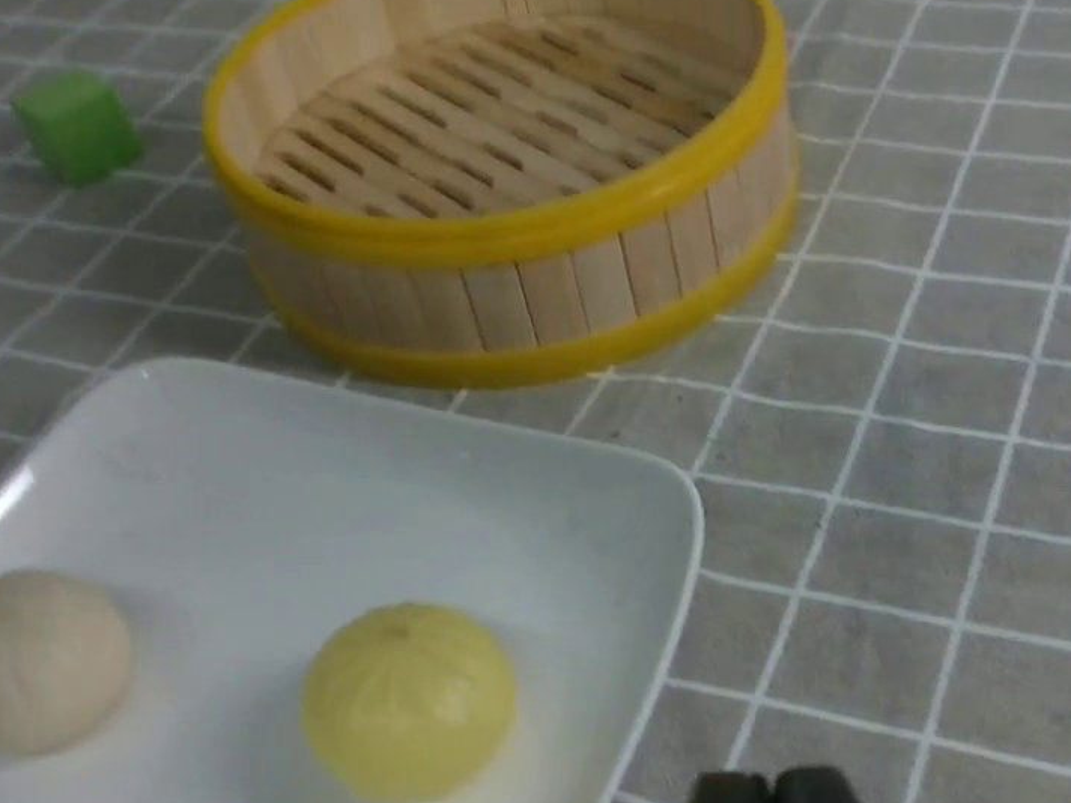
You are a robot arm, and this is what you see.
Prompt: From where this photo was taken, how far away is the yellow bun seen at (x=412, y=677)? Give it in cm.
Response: 34.7 cm.

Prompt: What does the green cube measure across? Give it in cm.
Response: 4.1 cm.

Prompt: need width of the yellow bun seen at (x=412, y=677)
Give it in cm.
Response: 5.3 cm.

